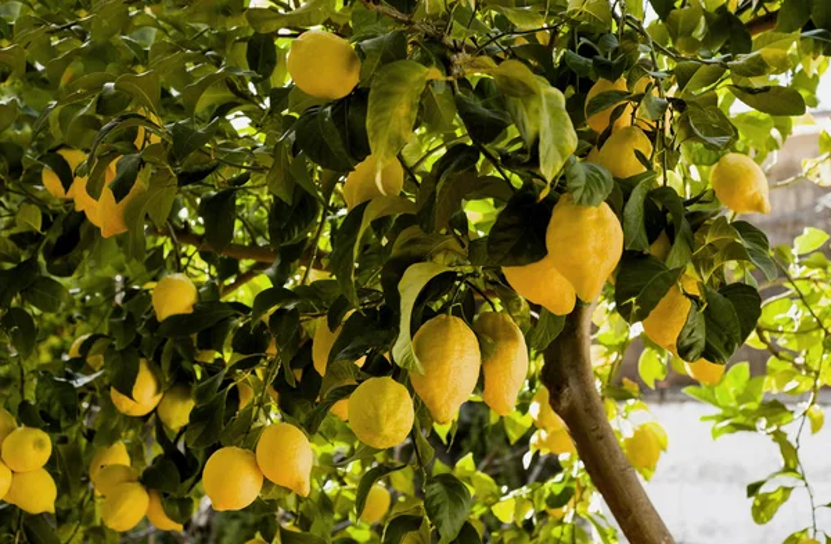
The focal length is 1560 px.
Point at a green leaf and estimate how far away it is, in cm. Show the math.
Pixel: (406, 312)
Endpoints: (402, 367), (421, 263)
Size in pixels = sqrt((421 - 402)^2 + (367 - 263)^2) = 106 px
Actual size ≈ 8.8 cm
Depth = focal length * actual size / size in pixels = 1560 * 8.8 / 106 = 129.5 cm
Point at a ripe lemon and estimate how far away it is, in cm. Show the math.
Pixel: (446, 366)
Endpoints: (443, 422), (448, 316)
Size in pixels = sqrt((448 - 443)^2 + (422 - 316)^2) = 106 px
Actual size ≈ 9.5 cm
Depth = focal length * actual size / size in pixels = 1560 * 9.5 / 106 = 139.8 cm
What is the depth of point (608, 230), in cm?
127.5
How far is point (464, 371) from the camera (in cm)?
139.2
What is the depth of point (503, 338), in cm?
150.1
